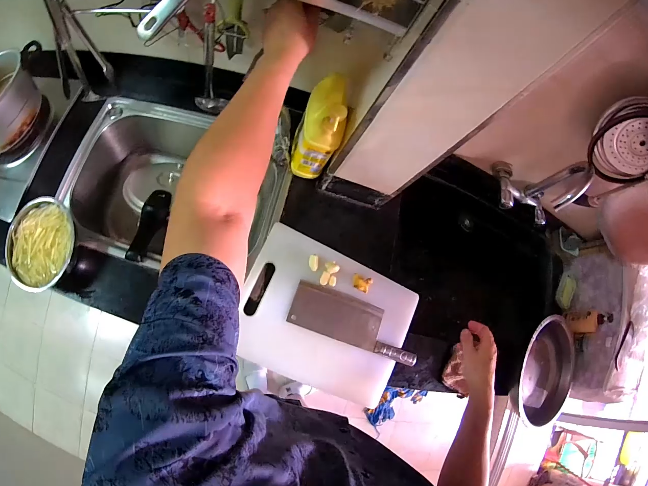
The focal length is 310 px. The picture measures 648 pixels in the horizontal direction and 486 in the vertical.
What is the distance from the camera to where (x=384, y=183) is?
1.975ft

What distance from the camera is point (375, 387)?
1.973 feet

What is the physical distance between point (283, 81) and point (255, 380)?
113.2cm

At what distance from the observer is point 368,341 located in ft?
2.004

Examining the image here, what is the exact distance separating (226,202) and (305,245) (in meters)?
0.354

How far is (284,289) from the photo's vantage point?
1.996 feet

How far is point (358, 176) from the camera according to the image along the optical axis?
0.596 metres

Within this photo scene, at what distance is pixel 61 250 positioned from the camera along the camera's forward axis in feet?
1.470

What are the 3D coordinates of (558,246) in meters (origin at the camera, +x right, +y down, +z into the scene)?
(0.822, 0.004, 0.868)

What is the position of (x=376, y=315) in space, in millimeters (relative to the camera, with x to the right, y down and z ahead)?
(110, 149, 631)

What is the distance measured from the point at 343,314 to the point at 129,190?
1.902 ft

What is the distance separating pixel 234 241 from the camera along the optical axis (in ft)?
0.920

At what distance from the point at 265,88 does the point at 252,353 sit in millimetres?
458

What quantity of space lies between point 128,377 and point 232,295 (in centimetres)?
10.4

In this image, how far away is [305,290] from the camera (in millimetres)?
611

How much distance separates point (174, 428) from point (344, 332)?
0.499 metres

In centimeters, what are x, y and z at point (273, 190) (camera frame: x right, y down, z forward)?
(-11.2, -11.7, 68.6)

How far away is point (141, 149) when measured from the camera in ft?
2.519
